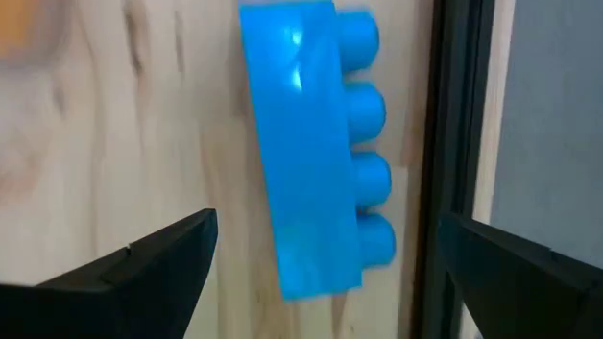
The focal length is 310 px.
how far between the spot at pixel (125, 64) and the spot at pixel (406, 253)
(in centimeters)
They're about 18.2 centimeters apart.
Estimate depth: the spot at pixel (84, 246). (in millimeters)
160 millimeters or so.
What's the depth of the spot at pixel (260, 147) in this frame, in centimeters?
Around 13.4 centimeters.
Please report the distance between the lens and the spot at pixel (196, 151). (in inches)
The depth is 6.3 inches.
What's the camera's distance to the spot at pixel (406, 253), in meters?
0.186 meters, roughly.
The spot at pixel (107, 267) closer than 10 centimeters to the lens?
yep
